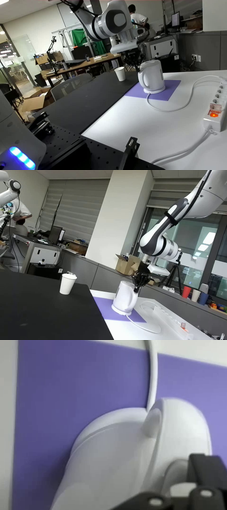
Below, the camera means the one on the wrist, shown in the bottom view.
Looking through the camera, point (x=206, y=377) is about 31.6 cm away.
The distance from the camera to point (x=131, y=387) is 32.7 cm.
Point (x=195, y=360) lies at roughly 31.1 cm from the camera.
